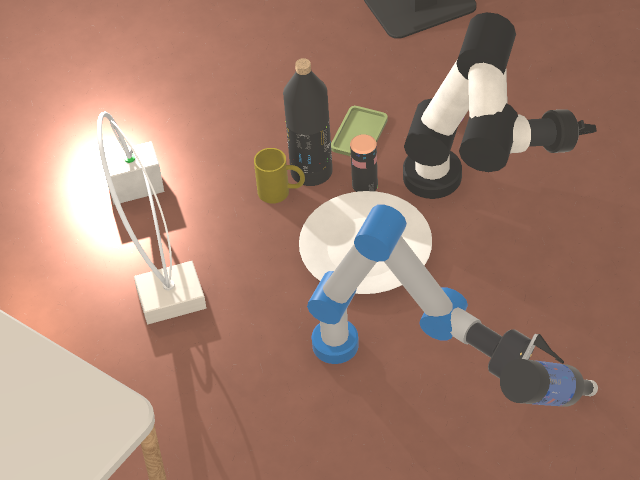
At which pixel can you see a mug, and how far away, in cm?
[274,175], 348.1 cm

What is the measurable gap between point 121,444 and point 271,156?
3.378 ft

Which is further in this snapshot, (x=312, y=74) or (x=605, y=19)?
(x=605, y=19)

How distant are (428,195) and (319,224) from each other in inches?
9.16

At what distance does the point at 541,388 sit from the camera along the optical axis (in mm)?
2941

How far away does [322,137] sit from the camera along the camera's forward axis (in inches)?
136.75

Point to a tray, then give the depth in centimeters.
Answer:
(356,126), 366.8 centimeters

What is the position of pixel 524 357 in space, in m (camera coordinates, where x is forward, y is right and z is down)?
(3.110, 0.369, 0.212)

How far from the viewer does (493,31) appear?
3208 millimetres

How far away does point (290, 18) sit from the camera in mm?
3894

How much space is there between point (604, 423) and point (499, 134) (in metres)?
0.564

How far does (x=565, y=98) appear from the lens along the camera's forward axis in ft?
12.119

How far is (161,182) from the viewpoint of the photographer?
3555 mm

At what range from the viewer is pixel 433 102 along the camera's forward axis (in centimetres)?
337.8

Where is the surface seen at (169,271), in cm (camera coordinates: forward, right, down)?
(339.1, -29.6, 6.2)

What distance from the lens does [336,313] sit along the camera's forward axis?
3.154m

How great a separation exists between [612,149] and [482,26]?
1.735 feet

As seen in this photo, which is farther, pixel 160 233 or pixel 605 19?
pixel 605 19
